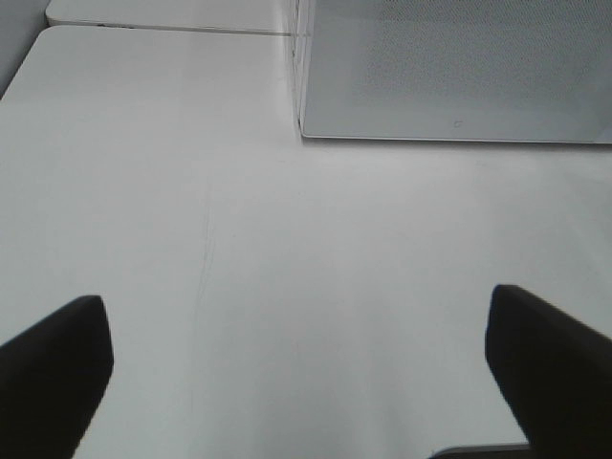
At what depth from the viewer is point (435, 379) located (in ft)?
1.196

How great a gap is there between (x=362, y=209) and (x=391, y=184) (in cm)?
4.7

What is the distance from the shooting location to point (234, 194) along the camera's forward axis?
475 mm

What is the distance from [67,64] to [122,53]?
69 mm

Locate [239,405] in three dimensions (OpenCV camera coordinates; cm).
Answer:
(-4.7, 14.2, 34.2)

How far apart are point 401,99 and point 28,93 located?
1.417 ft

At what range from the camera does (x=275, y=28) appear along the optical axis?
0.687 metres

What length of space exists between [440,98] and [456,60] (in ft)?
0.144

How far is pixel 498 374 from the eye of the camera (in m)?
0.117

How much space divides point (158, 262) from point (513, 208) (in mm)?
349

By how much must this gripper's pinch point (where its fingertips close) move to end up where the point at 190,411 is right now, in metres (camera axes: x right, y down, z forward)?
(-0.081, 0.113, 0.217)

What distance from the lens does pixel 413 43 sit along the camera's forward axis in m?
0.429

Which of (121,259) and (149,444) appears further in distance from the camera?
(121,259)

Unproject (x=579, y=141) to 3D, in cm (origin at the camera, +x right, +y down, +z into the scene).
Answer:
(30.8, -7.5, 53.2)

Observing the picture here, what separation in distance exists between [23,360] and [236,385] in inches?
11.19

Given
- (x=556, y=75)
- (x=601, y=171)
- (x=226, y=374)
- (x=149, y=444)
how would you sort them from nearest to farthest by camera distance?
(x=149, y=444), (x=226, y=374), (x=556, y=75), (x=601, y=171)

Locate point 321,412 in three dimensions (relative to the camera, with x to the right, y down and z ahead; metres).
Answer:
(0.013, 0.147, 0.343)

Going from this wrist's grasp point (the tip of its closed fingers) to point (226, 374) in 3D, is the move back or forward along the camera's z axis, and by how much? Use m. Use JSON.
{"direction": "forward", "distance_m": 0.236}

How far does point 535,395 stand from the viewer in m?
0.102

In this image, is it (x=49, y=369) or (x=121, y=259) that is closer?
(x=49, y=369)

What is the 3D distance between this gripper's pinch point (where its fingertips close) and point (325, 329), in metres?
0.273

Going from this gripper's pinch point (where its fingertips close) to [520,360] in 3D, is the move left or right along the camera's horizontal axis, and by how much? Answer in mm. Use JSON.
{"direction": "right", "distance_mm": 49}

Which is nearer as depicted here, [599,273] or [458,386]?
[458,386]

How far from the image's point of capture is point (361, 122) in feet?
1.637

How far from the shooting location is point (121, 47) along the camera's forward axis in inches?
24.97

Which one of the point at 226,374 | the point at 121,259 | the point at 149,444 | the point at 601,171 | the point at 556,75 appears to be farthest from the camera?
the point at 601,171

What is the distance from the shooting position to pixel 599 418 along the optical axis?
0.268ft
